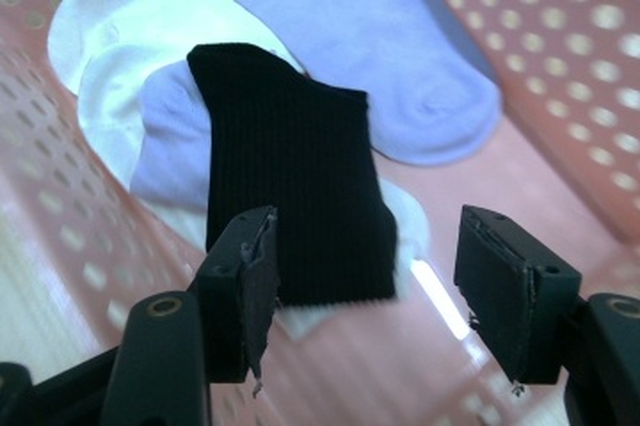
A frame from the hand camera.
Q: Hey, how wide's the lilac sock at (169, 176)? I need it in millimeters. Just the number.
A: 30
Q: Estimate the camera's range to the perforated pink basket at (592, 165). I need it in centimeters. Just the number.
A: 18.5
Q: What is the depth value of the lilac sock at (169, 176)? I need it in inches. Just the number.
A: 7.1
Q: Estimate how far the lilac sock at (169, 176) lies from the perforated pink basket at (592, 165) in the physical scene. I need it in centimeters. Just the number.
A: 20.2
